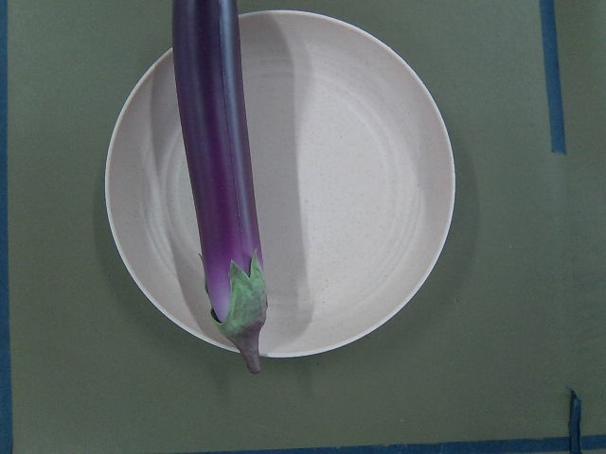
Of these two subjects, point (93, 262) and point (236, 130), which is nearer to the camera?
point (236, 130)

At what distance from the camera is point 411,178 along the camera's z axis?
1.010 feet

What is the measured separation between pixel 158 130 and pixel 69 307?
14.1 centimetres

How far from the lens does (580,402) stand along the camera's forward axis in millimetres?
307

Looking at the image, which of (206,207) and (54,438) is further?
(54,438)

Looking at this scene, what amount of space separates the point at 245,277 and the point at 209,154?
0.076 metres

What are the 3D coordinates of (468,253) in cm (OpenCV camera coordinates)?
(11.7, 1.7, 31.3)

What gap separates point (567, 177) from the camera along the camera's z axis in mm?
315

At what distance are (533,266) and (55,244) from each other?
341 millimetres

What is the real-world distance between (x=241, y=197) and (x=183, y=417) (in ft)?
0.542

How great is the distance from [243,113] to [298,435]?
222 mm

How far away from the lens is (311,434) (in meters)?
0.308

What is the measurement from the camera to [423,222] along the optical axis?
30.0 cm

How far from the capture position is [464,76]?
12.56 inches

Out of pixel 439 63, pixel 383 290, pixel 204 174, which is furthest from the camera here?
pixel 439 63

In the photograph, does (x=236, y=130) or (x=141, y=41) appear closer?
(x=236, y=130)

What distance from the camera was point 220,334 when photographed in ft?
0.929

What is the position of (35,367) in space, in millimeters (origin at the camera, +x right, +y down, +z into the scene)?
(-191, 98, 312)

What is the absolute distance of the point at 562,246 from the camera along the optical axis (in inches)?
12.31

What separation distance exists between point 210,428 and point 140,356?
71mm

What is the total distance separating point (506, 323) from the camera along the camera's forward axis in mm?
310

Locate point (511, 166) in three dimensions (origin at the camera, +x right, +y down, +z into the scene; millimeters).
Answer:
(149, -45, 315)

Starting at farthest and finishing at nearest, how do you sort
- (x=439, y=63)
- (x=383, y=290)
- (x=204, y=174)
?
(x=439, y=63) → (x=383, y=290) → (x=204, y=174)
